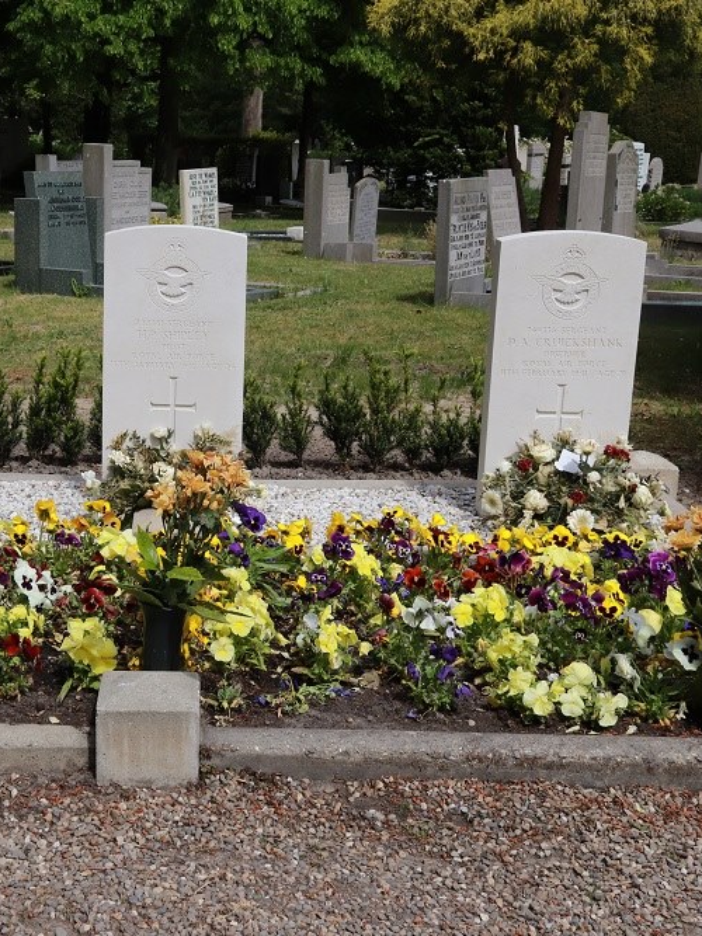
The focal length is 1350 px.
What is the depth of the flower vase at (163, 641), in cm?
434.0
